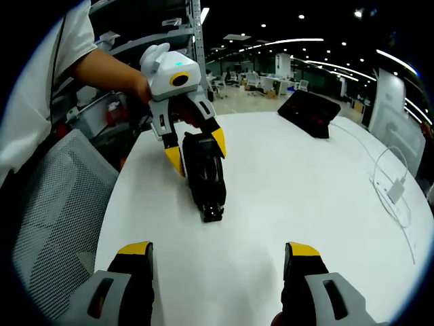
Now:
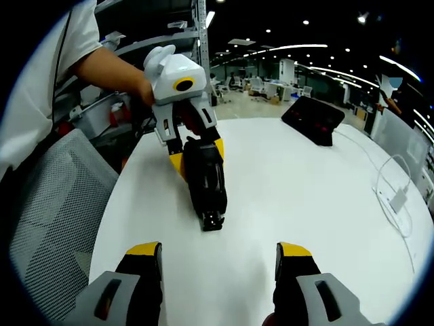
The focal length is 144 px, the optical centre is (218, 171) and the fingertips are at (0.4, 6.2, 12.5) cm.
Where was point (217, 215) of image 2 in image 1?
[217, 206]
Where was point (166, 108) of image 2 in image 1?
[162, 104]
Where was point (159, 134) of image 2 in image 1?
[155, 130]
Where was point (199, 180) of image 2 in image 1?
[199, 172]
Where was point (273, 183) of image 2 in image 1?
[271, 176]
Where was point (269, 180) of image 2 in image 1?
[267, 173]
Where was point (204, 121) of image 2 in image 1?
[202, 113]
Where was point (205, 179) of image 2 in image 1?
[205, 171]
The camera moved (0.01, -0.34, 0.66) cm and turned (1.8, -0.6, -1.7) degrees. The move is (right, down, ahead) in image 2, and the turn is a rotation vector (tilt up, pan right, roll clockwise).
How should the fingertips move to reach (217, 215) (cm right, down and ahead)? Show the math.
In image 1: (217, 206)
Lens distortion: small
With the camera's turn undone = (217, 206) rotated by (-1.8, 0.6, 1.7) degrees = (217, 211)
Parallax in y = 211 − 215 = -4 px, too small to triangulate
Depth by eye ≈ 17.7 cm
Right of the camera ≈ -0.2 cm
Down from the camera ≈ 5.6 cm
From the fingertips = (right, down, depth) − fingertips = (-0.2, 5.6, 17.7) − (0.4, 6.2, 12.5) = (-0.6, -0.6, 5.2) cm
Between the fingers? no
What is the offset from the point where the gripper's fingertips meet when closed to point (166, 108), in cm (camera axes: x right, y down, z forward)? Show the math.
In image 1: (162, 104)
Lens distortion: too large to triangulate
Depth by eye ≈ 19.9 cm
Right of the camera ≈ -8.2 cm
Down from the camera ≈ -9.9 cm
From the fingertips = (right, down, depth) − fingertips = (-8.2, -9.9, 19.9) − (0.4, 6.2, 12.5) = (-8.6, -16.1, 7.4) cm
Between the fingers? no
